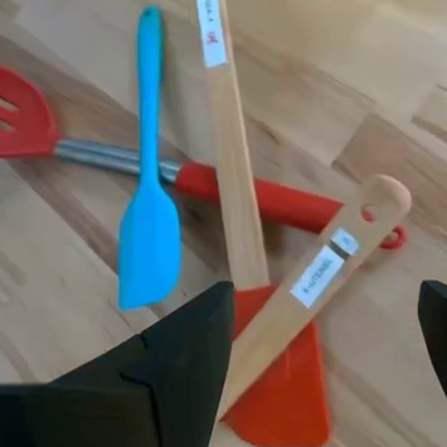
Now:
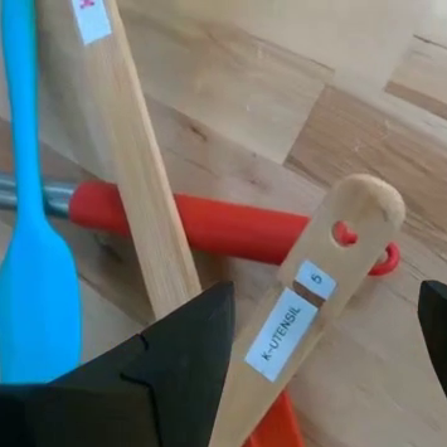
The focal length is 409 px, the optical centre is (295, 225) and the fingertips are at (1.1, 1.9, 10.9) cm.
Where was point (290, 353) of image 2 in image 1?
[321, 290]
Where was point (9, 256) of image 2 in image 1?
[131, 208]
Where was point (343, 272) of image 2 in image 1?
[364, 238]
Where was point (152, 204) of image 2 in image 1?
[239, 182]
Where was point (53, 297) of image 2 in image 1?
[164, 238]
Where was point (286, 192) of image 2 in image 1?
[330, 184]
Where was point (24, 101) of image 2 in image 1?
[150, 100]
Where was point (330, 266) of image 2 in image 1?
[356, 233]
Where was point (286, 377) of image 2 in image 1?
[317, 307]
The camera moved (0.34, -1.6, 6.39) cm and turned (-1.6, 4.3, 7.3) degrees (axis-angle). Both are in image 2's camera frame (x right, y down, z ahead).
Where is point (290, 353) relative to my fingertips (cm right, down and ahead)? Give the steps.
In image 1: (321, 290)
Lens distortion: small
Corrected for the turn = (321, 290) rotated by (1.6, -4.3, -7.3) degrees = (298, 276)
Shift in y = 276 - 353 = -77 px
Pixels from centre = 276 - 225 = 51 px
Depth = (focal length * move down - pixels from centre * move ahead) / shift = (409 * (-1.6) - 51 * 6.39) / (-77) = (-654.4 - 325.89) / (-77) = -980.29 / (-77) = 12.7 cm
Right of the camera = (x - centre x) * depth / focal length = (290 - 295) * 12.7 / 409 = -0.2 cm
Down from the camera = (y - centre y) * depth / focal length = (353 - 225) * 12.7 / 409 = 4.0 cm
From the fingertips = (right, down, depth) - fingertips = (-0.2, 4.0, 12.7) - (1.1, 1.9, 10.9) = (-1.3, 2.1, 1.8) cm
Between the fingers? no
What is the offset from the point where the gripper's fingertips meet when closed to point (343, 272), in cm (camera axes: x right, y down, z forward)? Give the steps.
In image 1: (364, 238)
Lens distortion: small
Corrected for the turn = (364, 238) rotated by (1.6, -4.3, -7.3) degrees = (333, 220)
Shift in y = 220 - 272 = -52 px
Pixels from centre = 220 - 225 = -5 px
Depth = (focal length * move down - pixels from centre * move ahead) / shift = (409 * (-1.6) - (-5) * 6.39) / (-52) = (-654.4 - (-31.95)) / (-52) = -622.45 / (-52) = 12.0 cm
Right of the camera = (x - centre x) * depth / focal length = (343 - 295) * 12.0 / 409 = 1.4 cm
Down from the camera = (y - centre y) * depth / focal length = (272 - 225) * 12.0 / 409 = 1.4 cm
From the fingertips = (right, down, depth) - fingertips = (1.4, 1.4, 12.0) - (1.1, 1.9, 10.9) = (0.3, -0.5, 1.1) cm
Between the fingers? maybe
